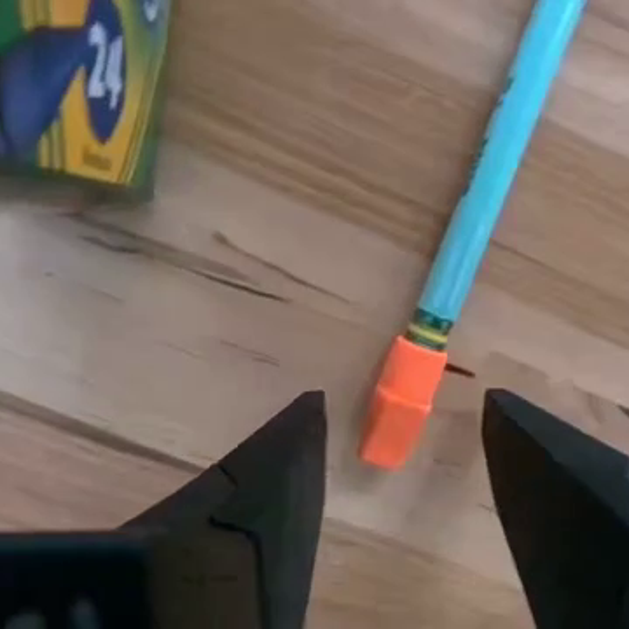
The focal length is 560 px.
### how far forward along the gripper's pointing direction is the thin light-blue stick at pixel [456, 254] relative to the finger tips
0.010m

